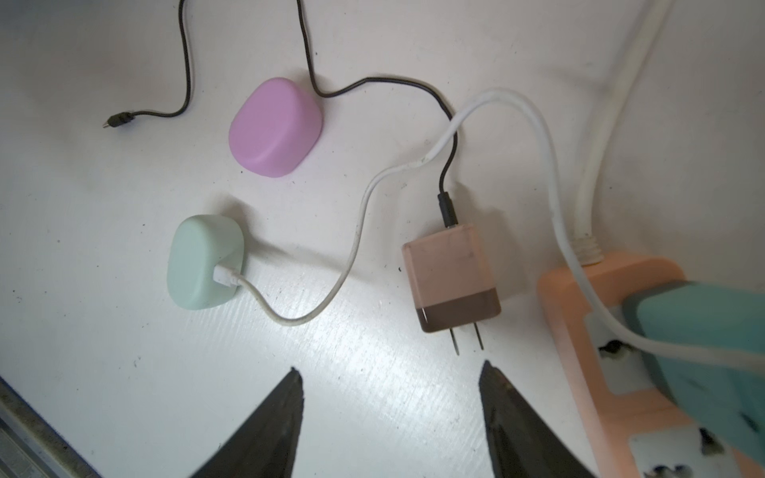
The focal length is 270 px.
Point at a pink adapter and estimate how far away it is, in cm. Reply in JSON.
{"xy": [275, 130], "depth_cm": 16.1}
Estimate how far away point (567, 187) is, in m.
0.146
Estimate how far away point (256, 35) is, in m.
0.192
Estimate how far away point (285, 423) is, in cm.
8.5
